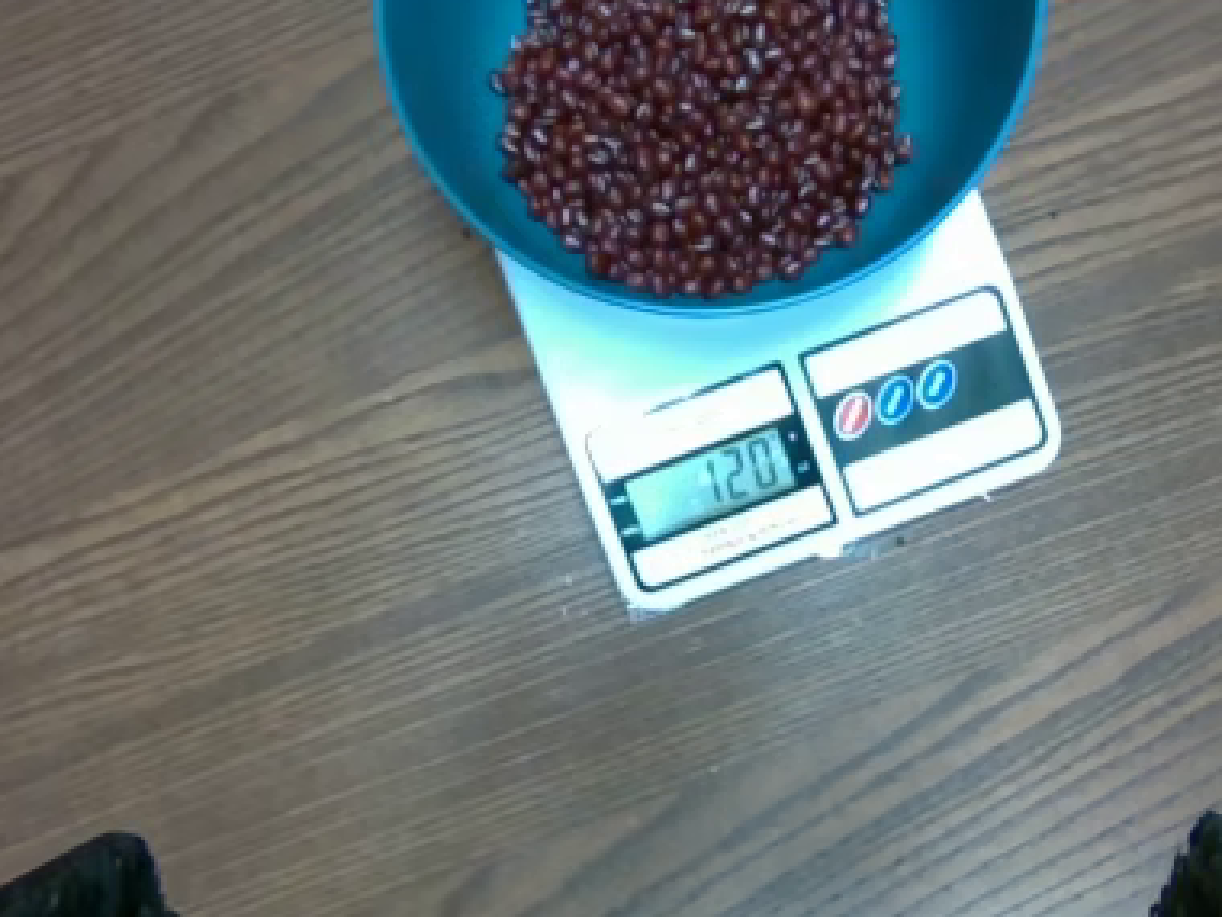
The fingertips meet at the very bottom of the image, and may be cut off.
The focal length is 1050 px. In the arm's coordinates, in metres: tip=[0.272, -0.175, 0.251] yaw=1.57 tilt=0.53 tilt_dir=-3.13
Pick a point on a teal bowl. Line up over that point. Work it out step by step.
Teal bowl: pixel (982, 40)
Spot straight below the gripper: (682, 681)
Offset right in the image ≈ 0.081 m
Offset up in the image ≈ 0.182 m
Image right, in the arm's axes = (cos(yaw), sin(yaw)) = (cos(1.57), sin(1.57)) = (0.001, 1.000)
Image up, in the arm's axes = (-sin(yaw), cos(yaw)) = (-1.000, 0.001)
Move = offset right * image right + offset up * image up = 0.081 * (0.001, 1.000) + 0.182 * (-1.000, 0.001) = (-0.182, 0.081) m
Target = tip + move = (0.272, -0.175) + (-0.182, 0.081) = (0.090, -0.094) m
Length of the move = sqrt((-0.182)^2 + 0.081^2) = 0.199 m
Lined up already (within 0.02 m)? 0.199 >= 0.02, so no
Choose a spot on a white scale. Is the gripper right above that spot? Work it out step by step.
White scale: pixel (580, 329)
Spot straight below the gripper: (682, 681)
Offset right in the image ≈ -0.034 m
Offset up in the image ≈ 0.114 m
Image right, in the arm's axes = (cos(yaw), sin(yaw)) = (cos(1.57), sin(1.57)) = (0.001, 1.000)
Image up, in the arm's axes = (-sin(yaw), cos(yaw)) = (-1.000, 0.001)
Move = offset right * image right + offset up * image up = -0.034 * (0.001, 1.000) + 0.114 * (-1.000, 0.001) = (-0.114, -0.034) m
Target = tip + move = (0.272, -0.175) + (-0.114, -0.034) = (0.158, -0.209) m
Length of the move = sqrt((-0.114)^2 + (-0.034)^2) = 0.119 m
Lined up (within 0.02 m)? 0.119 >= 0.02, so no
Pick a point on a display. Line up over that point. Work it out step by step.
Display: pixel (715, 474)
Spot straight below the gripper: (682, 681)
Offset right in the image ≈ 0.010 m
Offset up in the image ≈ 0.068 m
Image right, in the arm's axes = (cos(yaw), sin(yaw)) = (cos(1.57), sin(1.57)) = (0.001, 1.000)
Image up, in the arm's axes = (-sin(yaw), cos(yaw)) = (-1.000, 0.001)
Move = offset right * image right + offset up * image up = 0.010 * (0.001, 1.000) + 0.068 * (-1.000, 0.001) = (-0.068, 0.010) m
Target = tip + move = (0.272, -0.175) + (-0.068, 0.010) = (0.204, -0.165) m
Length of the move = sqrt((-0.068)^2 + 0.010^2) = 0.069 m
Lined up already (within 0.02 m)? 0.069 >= 0.02, so no
